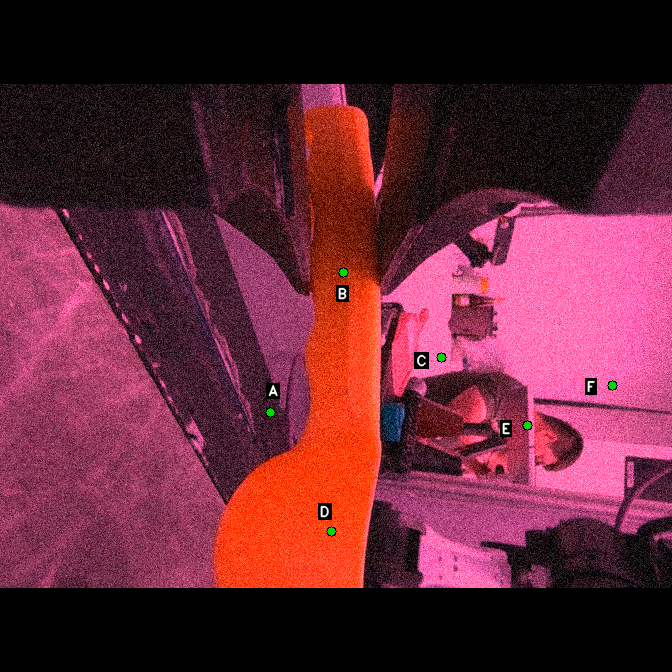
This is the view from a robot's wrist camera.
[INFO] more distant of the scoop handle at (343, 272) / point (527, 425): point (527, 425)
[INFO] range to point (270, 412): 422 millimeters
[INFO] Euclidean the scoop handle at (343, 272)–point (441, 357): 2741 millimeters
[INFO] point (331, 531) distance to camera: 121 millimeters
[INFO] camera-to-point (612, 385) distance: 2740 millimeters
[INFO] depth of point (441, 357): 2760 millimeters
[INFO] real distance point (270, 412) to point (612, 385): 3050 millimeters
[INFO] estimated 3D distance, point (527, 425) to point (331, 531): 900 millimeters
